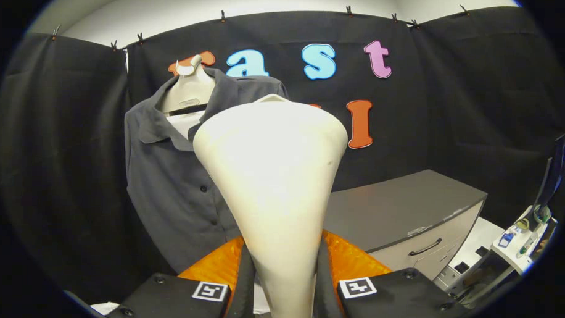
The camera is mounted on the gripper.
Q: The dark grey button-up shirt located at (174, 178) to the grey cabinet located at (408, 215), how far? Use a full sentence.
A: The actual distance between the dark grey button-up shirt located at (174, 178) and the grey cabinet located at (408, 215) is close to 0.631 m.
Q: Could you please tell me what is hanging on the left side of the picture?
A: A dark grey shirt.
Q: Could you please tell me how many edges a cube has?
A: Twelve edges.
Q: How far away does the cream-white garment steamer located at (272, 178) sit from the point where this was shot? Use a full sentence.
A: The depth of the cream-white garment steamer located at (272, 178) is 0.101 m.
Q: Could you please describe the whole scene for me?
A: A gripper is holding a smooth, cream-white object that widens towards the top, in front of a hanging garment. Black cloth with colourful letters on it surrounds the area, and there is some furniture to the right.
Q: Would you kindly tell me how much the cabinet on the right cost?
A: I'm sorry, but I can't tell its price from the photo.
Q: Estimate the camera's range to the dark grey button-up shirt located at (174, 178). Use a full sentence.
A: Judging by eye, the dark grey button-up shirt located at (174, 178) is 0.440 m from the camera.
